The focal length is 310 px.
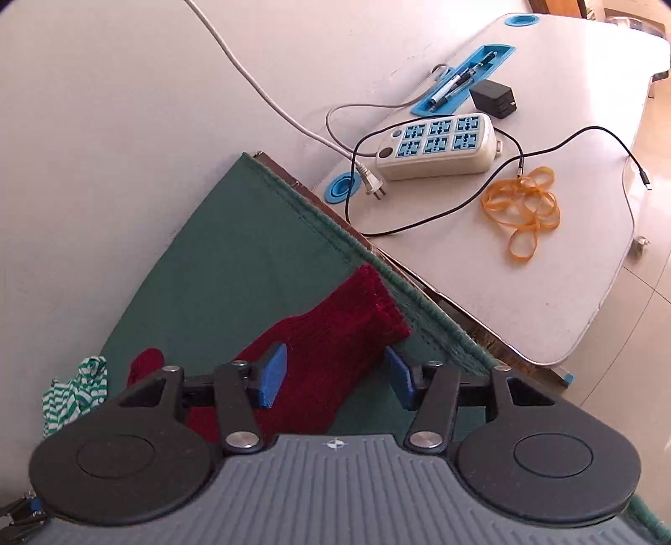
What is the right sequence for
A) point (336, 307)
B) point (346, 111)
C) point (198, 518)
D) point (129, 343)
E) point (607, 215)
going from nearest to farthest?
point (198, 518)
point (336, 307)
point (607, 215)
point (129, 343)
point (346, 111)

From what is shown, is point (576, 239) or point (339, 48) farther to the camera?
point (339, 48)

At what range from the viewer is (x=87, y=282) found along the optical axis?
0.462 m

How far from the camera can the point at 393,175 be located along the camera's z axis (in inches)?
17.51

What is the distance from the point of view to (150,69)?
342 mm

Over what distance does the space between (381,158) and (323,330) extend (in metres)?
0.347

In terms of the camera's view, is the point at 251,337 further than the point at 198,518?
Yes

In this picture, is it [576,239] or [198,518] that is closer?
[198,518]

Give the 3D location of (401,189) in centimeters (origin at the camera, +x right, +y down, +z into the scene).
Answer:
(8.7, -12.9, 43.7)

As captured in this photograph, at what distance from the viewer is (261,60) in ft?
1.388

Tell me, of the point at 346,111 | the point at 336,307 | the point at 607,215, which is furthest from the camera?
the point at 346,111

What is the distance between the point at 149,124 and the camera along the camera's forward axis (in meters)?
0.394

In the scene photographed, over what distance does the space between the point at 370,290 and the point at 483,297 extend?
0.562ft

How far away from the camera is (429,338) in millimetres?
166

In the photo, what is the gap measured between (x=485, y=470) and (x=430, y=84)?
69.3cm

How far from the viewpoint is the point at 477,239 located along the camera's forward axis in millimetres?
328

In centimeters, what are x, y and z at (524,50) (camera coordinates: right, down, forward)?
(39.5, -49.4, 45.4)

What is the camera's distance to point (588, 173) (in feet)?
0.903

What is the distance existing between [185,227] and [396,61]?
1.709 ft

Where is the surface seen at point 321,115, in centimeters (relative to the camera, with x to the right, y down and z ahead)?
(-3.7, -30.3, 52.9)

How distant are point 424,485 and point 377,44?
2.189ft

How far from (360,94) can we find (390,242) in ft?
1.134

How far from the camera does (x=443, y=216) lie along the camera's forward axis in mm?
370
